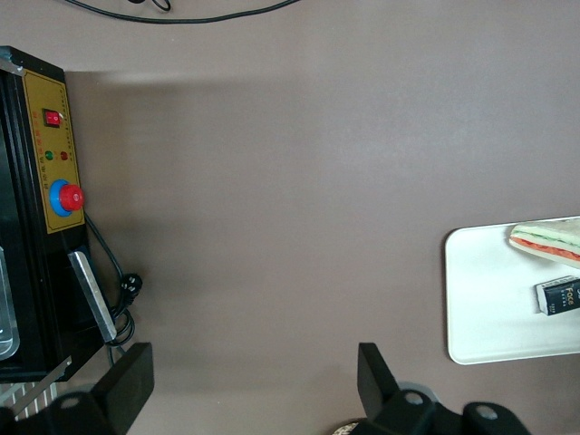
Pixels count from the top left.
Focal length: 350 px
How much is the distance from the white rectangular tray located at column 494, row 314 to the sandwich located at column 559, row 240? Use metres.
Estimated: 0.176 metres.
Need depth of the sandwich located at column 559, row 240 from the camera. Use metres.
I'd estimate 0.530 metres.
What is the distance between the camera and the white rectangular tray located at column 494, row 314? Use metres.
Its depth is about 0.632 metres.
